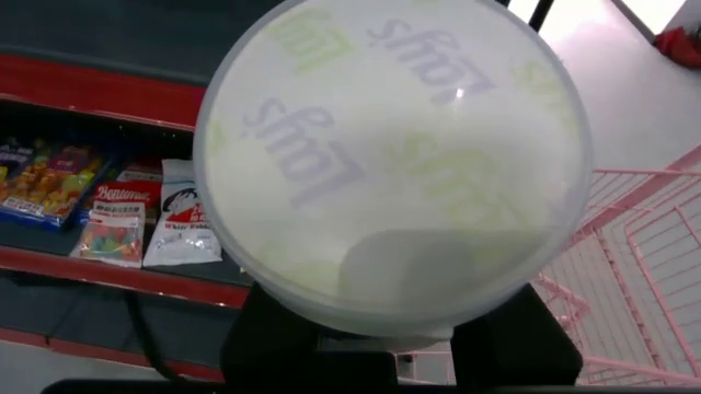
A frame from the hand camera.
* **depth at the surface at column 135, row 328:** 959 millimetres
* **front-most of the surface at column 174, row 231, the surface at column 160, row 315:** the surface at column 174, row 231
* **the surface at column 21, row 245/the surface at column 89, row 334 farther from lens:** the surface at column 89, row 334
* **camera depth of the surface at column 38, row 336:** 941 millimetres
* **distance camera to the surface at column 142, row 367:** 952 millimetres
